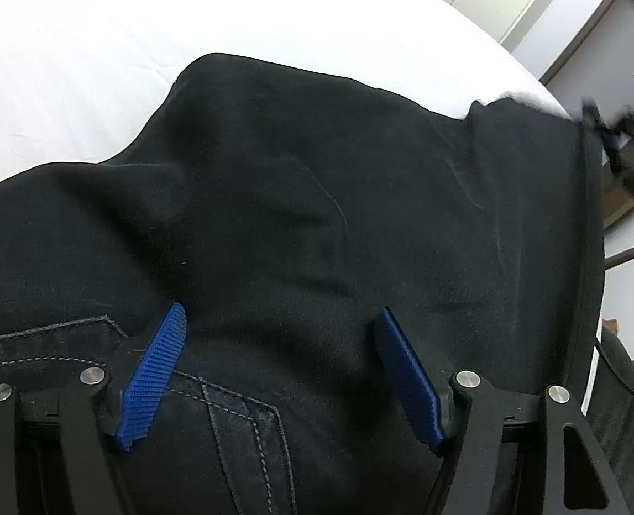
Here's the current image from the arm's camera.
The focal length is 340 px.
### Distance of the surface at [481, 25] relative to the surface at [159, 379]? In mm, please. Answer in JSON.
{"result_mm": 2705}

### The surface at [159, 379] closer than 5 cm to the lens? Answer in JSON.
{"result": false}

